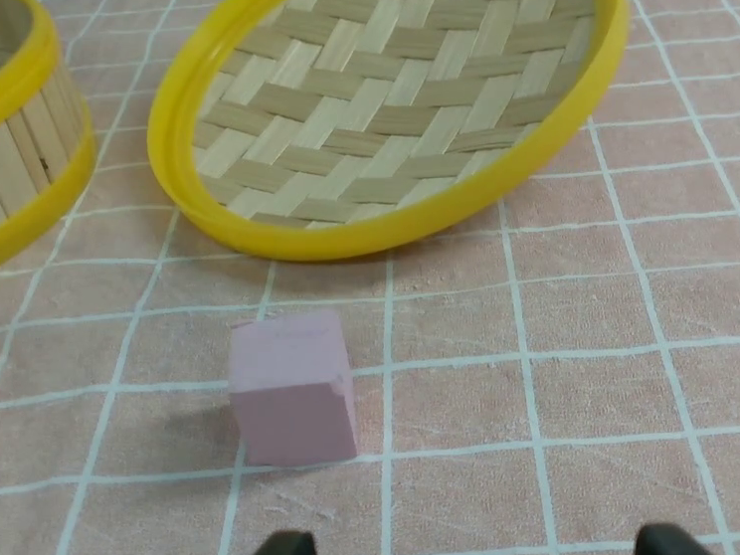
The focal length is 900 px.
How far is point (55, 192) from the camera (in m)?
0.41
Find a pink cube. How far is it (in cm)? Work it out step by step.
Pixel: (290, 386)
Opposite edges: (281, 317), (301, 464)
Size in the image = sqrt((301 - 281)^2 + (464 - 317)^2) = 148 px
Real size ≈ 4.8 cm
Distance = focal length * real size / size in the image = 900 * 4.8 / 148 = 29.2 cm
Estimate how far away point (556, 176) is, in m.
0.41
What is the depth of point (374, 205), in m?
0.38
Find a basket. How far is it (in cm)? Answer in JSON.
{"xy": [365, 104], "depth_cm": 42.8}
